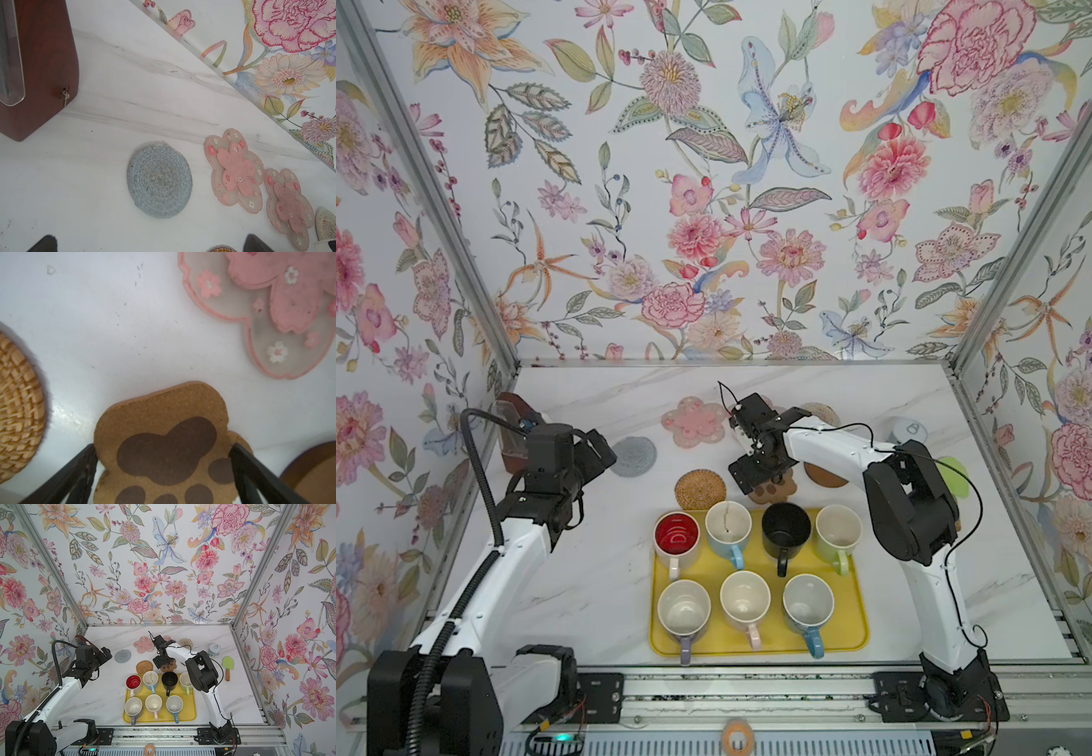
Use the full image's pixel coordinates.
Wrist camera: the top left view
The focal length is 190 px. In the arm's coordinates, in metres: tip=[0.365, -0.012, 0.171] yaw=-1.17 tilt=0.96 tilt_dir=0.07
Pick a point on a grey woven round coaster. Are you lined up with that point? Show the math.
Grey woven round coaster: at (159, 179)
Spot straight below the gripper: (90, 238)
Gap right in the picture ≈ 0.091 m
Gap up in the picture ≈ 0.071 m
Picture right, in the arm's axes = (cos(yaw), sin(yaw)) = (cos(-1.17), sin(-1.17)) = (0.390, -0.921)
Picture up, in the arm's axes = (-sin(yaw), cos(yaw)) = (0.921, 0.390)
Move = gap right * picture right + gap up * picture up = 0.091 * (0.390, -0.921) + 0.071 * (0.921, 0.390) = (0.101, -0.056) m
Target = tip + move = (0.365, -0.012) + (0.101, -0.056) = (0.466, -0.068) m
Distance to move = sqrt(0.101^2 + (-0.056)^2) = 0.115 m
Lined up (within 0.02 m)? 0.115 >= 0.02, so no
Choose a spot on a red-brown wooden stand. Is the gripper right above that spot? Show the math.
Red-brown wooden stand: at (44, 59)
Spot straight below the gripper: (90, 238)
Gap right in the picture ≈ -0.073 m
Gap up in the picture ≈ 0.141 m
Picture right, in the arm's axes = (cos(yaw), sin(yaw)) = (cos(-1.17), sin(-1.17)) = (0.390, -0.921)
Picture up, in the arm's axes = (-sin(yaw), cos(yaw)) = (0.921, 0.390)
Move = gap right * picture right + gap up * picture up = -0.073 * (0.390, -0.921) + 0.141 * (0.921, 0.390) = (0.101, 0.122) m
Target = tip + move = (0.365, -0.012) + (0.101, 0.122) = (0.466, 0.110) m
Distance to move = sqrt(0.101^2 + 0.122^2) = 0.158 m
Lined up (within 0.02 m)? 0.158 >= 0.02, so no
